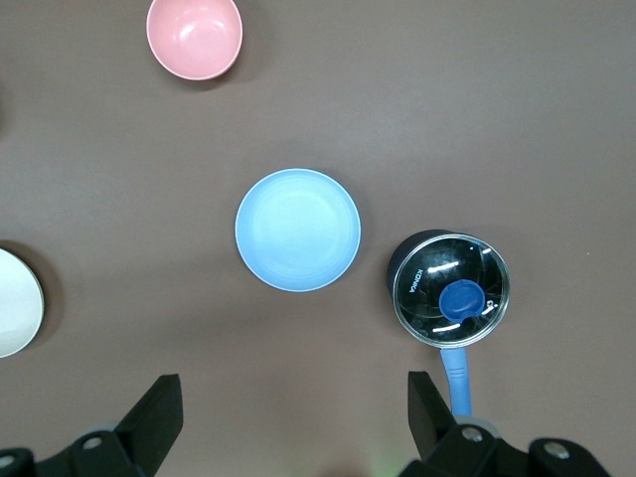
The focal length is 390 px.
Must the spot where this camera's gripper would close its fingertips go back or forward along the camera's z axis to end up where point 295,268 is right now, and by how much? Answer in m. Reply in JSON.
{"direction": "forward", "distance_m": 0.479}

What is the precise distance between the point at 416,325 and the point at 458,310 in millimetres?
72

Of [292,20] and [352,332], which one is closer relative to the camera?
[292,20]

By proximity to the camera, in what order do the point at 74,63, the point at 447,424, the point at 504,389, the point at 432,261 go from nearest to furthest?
the point at 447,424 → the point at 432,261 → the point at 74,63 → the point at 504,389

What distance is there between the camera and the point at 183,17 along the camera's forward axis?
1.842 feet

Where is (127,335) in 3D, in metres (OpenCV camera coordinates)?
(-0.339, 0.168, 0.673)

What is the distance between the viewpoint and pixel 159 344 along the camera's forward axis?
67.4 cm

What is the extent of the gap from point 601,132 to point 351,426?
2.126 feet

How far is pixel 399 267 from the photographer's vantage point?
1.831ft

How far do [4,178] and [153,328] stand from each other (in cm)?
34.8

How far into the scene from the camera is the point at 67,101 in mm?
610

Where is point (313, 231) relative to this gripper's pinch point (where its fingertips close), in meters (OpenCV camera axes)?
(-0.001, -0.075, 0.471)

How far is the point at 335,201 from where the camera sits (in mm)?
624

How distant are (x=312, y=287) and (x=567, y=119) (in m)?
0.487

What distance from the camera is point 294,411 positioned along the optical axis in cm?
69.1

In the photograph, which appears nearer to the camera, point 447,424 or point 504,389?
point 447,424

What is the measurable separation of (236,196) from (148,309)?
25.2cm

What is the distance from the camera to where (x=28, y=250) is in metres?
0.649

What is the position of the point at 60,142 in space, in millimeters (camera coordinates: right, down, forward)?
(-424, -159, 620)

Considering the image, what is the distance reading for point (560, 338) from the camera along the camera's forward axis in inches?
25.99

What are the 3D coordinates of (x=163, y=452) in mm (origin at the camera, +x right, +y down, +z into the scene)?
(-54, 73, 130)

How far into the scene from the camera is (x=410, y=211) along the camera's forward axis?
630 mm

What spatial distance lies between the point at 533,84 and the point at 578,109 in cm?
8.4

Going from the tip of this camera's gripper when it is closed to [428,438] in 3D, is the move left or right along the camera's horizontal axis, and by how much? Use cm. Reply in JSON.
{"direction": "right", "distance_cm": 4.5}

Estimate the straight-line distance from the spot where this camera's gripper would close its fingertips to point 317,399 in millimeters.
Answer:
570

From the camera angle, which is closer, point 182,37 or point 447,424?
point 447,424

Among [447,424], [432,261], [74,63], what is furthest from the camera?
[74,63]
